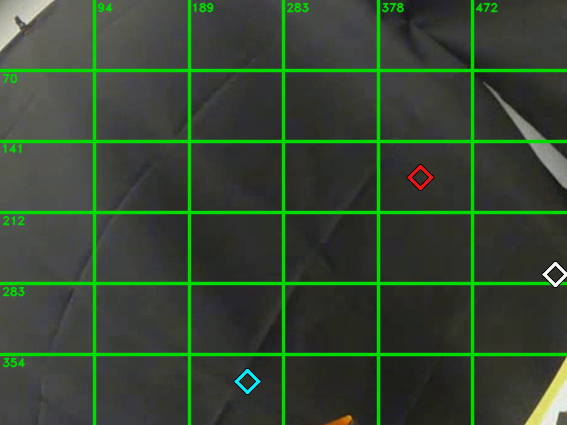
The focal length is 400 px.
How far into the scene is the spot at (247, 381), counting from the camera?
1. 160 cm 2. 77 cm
2
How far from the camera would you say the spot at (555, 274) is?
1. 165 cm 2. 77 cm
2
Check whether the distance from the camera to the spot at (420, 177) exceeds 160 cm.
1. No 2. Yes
1
